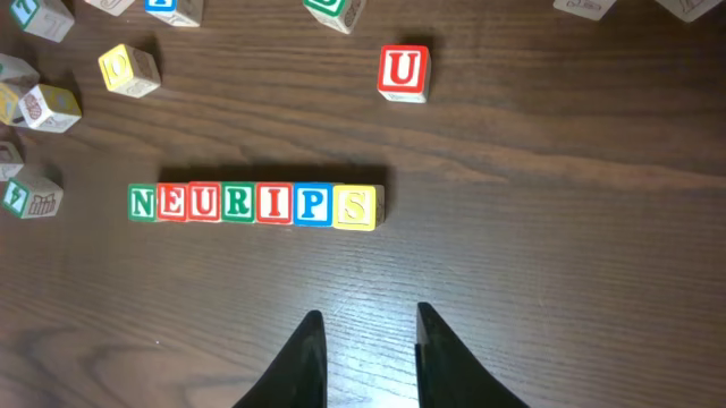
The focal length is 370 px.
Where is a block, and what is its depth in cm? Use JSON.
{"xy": [404, 69], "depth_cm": 23.6}
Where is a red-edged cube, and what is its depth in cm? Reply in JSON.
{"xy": [273, 211], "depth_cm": 26.7}
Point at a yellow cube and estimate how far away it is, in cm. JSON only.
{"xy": [359, 210], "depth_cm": 25.0}
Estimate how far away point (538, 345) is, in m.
0.251
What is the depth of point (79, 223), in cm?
36.1
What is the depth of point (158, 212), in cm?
29.7
